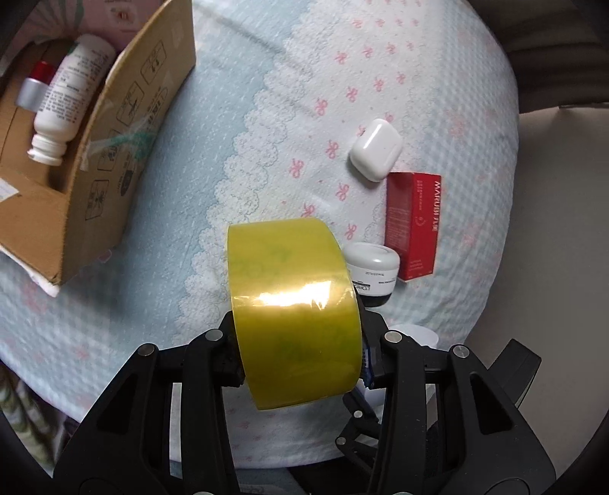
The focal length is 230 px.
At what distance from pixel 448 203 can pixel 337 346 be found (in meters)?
0.255

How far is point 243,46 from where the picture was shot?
151 mm

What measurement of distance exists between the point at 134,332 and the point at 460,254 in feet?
1.326

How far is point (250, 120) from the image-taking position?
0.171m

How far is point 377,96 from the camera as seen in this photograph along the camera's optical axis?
19.9 cm

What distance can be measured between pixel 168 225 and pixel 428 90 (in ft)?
1.026

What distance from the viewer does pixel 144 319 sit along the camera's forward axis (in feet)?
0.544

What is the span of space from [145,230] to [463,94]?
0.420 meters

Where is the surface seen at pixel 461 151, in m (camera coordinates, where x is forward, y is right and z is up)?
(0.250, 0.210, 0.110)

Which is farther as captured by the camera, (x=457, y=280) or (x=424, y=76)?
(x=457, y=280)

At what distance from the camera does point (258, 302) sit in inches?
3.12

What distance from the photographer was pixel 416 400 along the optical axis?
0.048 metres

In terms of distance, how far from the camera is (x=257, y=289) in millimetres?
82

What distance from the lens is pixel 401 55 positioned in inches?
7.74

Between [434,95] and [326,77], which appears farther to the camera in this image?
[434,95]

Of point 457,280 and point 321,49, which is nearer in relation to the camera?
point 321,49

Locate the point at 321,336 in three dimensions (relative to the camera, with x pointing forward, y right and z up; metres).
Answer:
(0.079, 0.006, -0.037)

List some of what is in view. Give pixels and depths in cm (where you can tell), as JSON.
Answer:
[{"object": "white bottle", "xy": [65, 99]}, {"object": "open cardboard box", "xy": [114, 152], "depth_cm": 9.0}, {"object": "yellow tape roll", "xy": [297, 312], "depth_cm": 8.0}, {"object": "red-lidded jar", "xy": [35, 84]}]
